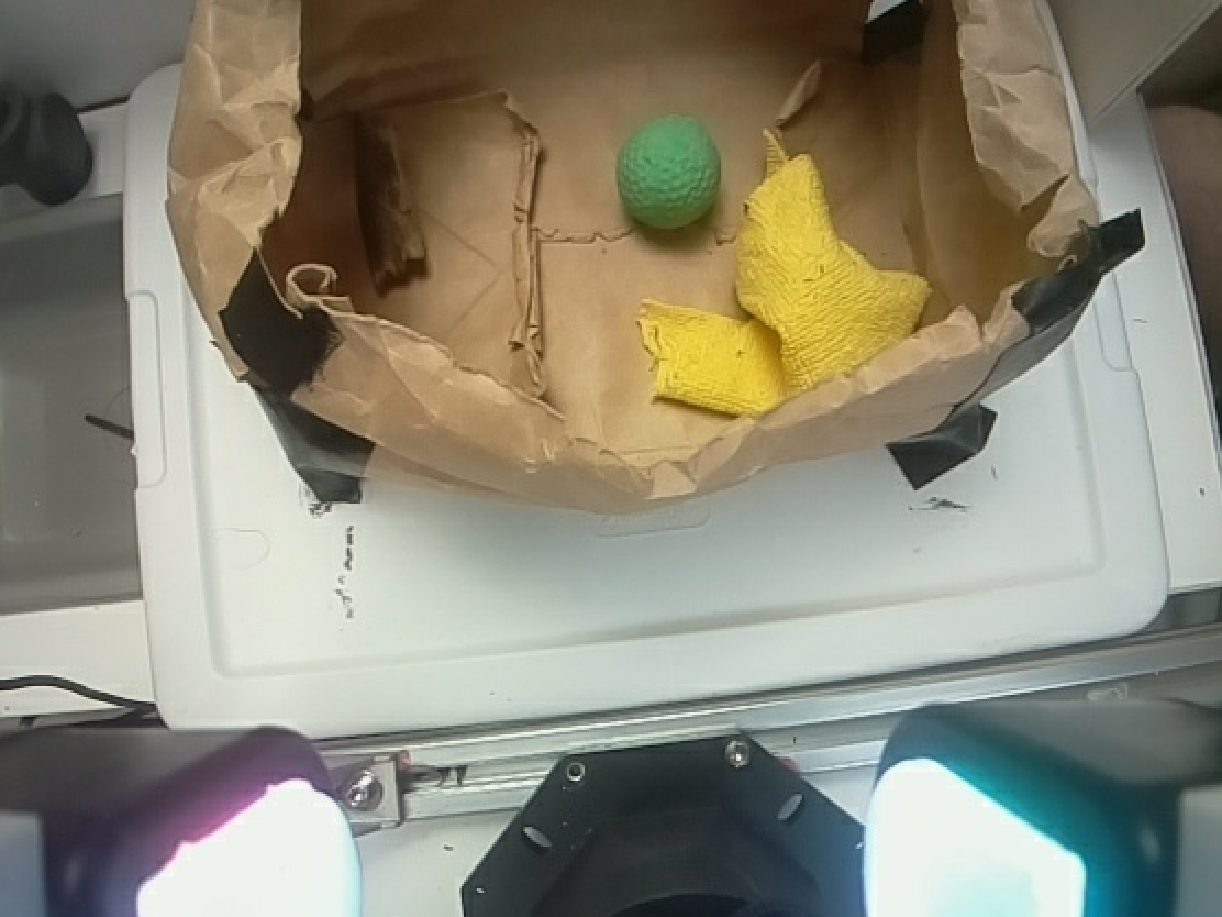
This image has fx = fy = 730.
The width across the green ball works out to 3.9 centimetres.
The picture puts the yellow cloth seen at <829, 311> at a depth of 24.1 centimetres.
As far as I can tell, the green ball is 26.5 centimetres from the camera.
